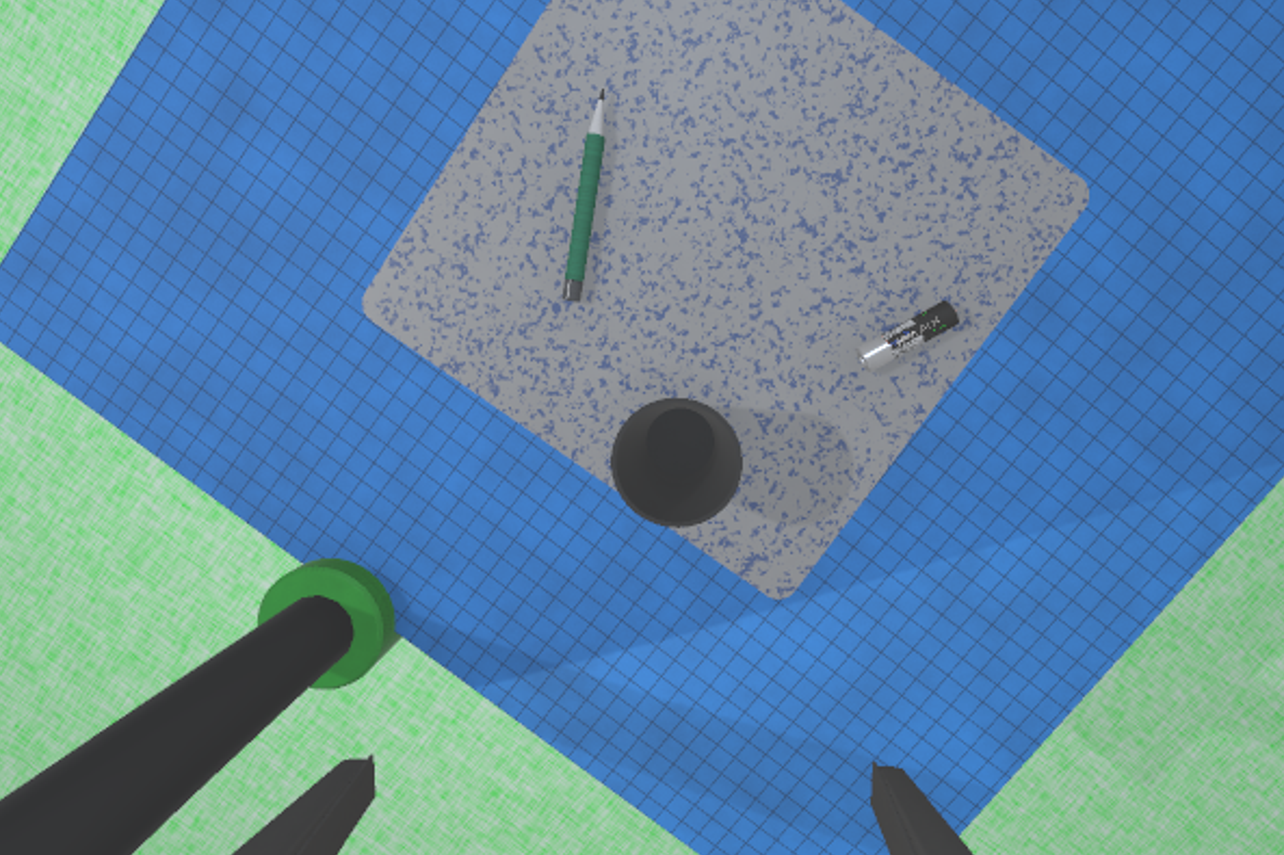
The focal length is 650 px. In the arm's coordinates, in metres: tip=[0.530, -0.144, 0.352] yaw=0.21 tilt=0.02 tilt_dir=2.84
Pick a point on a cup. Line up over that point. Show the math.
Cup: pixel (676, 462)
Where the gripper would land: (680, 445)
Error right in the picture ≈ -0.003 m
Error up in the picture ≈ -0.012 m
Picture right, in the arm's axes = (cos(yaw), sin(yaw)) = (cos(0.21), sin(0.21)) = (0.978, 0.208)
Picture up, in the arm's axes = (-sin(yaw), cos(yaw)) = (-0.208, 0.978)
Move = error right × picture right + error up × picture up = -0.003 × (0.978, 0.208) + (-0.012) × (-0.208, 0.978) = (0.000, -0.012) m
Target = tip + move = (0.530, -0.144) + (0.000, -0.012) = (0.530, -0.156) m
Length of the move = √(0.000² + (-0.012)²) = 0.012 m
Lined up to begin with (within 0.02 m)? 0.012 < 0.02, so yes
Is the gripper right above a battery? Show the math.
Battery: pixel (908, 336)
Where the gripper would land: (680, 445)
Error right in the picture ≈ 0.147 m
Error up in the picture ≈ 0.076 m
Picture right, in the arm's axes = (cos(yaw), sin(yaw)) = (cos(0.21), sin(0.21)) = (0.978, 0.208)
Picture up, in the arm's axes = (-sin(yaw), cos(yaw)) = (-0.208, 0.978)
Move = error right × picture right + error up × picture up = 0.147 × (0.978, 0.208) + 0.076 × (-0.208, 0.978) = (0.128, 0.105) m
Target = tip + move = (0.530, -0.144) + (0.128, 0.105) = (0.658, -0.039) m
Length of the move = √(0.128² + 0.105²) = 0.166 m
Lined up (within 0.02 m)? 0.166 ≥ 0.02, so no
